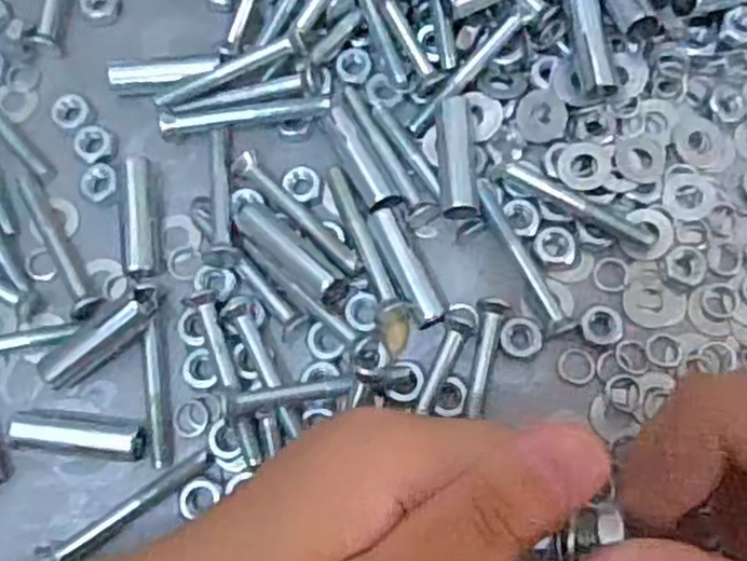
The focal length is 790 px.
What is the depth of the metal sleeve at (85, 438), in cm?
24.1
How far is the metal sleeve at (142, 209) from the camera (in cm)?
25.6
